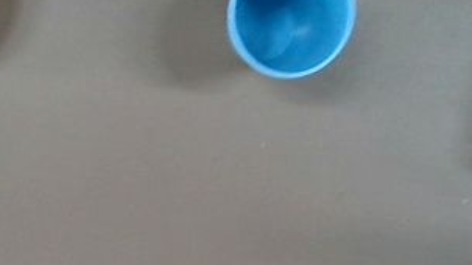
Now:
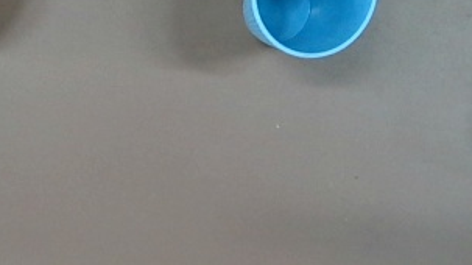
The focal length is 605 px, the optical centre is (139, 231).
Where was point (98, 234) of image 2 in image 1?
[85, 249]
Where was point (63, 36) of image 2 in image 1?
[51, 55]
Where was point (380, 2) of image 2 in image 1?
[362, 22]
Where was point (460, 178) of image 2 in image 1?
[446, 196]
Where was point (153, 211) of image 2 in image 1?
[139, 226]
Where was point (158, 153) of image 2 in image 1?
[144, 170]
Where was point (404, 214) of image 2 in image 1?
[390, 232]
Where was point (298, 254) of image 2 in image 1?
out of view
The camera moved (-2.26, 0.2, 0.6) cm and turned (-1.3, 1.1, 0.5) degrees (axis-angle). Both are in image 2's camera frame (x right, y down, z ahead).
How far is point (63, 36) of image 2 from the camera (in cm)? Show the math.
Same point in image 1: (51, 55)
Lens distortion: small
Corrected for the turn = (51, 55) rotated by (1.3, -1.1, -0.5) degrees = (37, 40)
Disparity in x = 37 − 63 = -26 px
Pixels from centre = 37 − 139 = -102 px
Depth = (focal length × move right − pixels from centre × move ahead) ÷ disparity = (605 × (-2.26) − (-102) × 0.6) ÷ (-26) = (-1367.3 − (-61.2)) ÷ (-26) = -1306.1 ÷ (-26) = 50.2 cm
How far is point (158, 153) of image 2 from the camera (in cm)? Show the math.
Same point in image 1: (144, 170)
Lens distortion: small
Corrected for the turn = (144, 170) rotated by (1.3, -1.1, -0.5) degrees = (132, 156)
Disparity in x = 132 − 158 = -26 px
Pixels from centre = 132 − 139 = -7 px
Depth = (focal length × move right − pixels from centre × move ahead) ÷ disparity = (605 × (-2.26) − (-7) × 0.6) ÷ (-26) = (-1367.3 − (-4.2)) ÷ (-26) = -1363.1 ÷ (-26) = 52.4 cm
